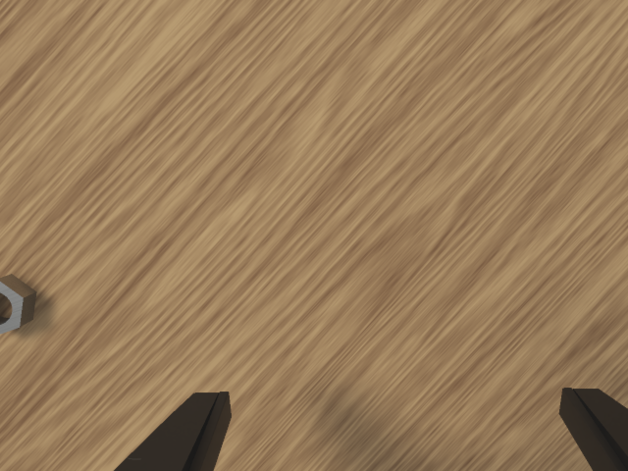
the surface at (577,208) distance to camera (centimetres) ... 17.3
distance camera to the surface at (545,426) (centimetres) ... 18.2
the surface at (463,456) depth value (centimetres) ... 18.2
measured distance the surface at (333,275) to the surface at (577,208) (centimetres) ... 9.0
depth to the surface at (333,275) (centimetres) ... 17.2
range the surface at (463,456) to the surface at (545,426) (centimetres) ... 3.3
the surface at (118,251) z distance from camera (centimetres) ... 16.8
